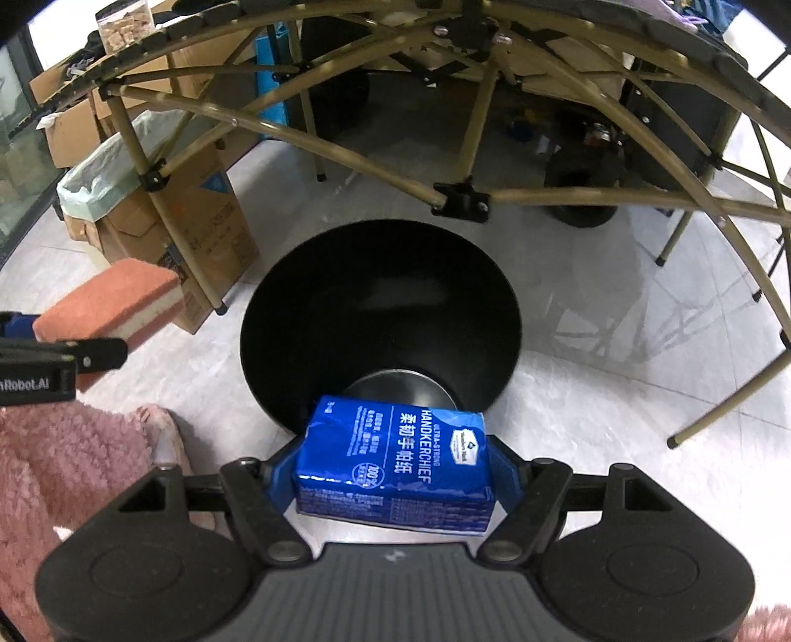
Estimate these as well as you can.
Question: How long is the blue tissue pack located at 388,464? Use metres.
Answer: 0.063 metres

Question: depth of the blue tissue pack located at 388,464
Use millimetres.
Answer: 113 millimetres

